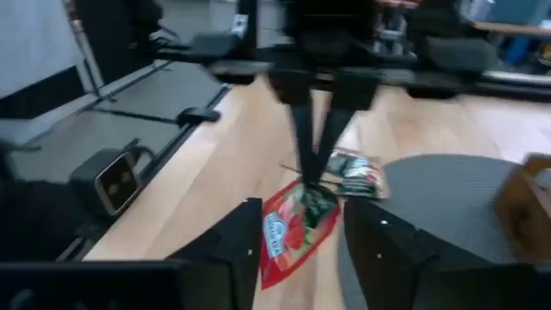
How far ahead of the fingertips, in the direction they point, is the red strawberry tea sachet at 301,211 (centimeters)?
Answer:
5.0
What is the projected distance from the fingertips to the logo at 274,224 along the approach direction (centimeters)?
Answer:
5.6
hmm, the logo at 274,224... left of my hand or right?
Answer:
left
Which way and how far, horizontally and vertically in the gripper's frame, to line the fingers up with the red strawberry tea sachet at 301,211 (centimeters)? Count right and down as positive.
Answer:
[0.3, 3.4]
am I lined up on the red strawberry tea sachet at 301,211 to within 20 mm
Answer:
No
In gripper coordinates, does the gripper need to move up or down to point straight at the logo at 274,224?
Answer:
down
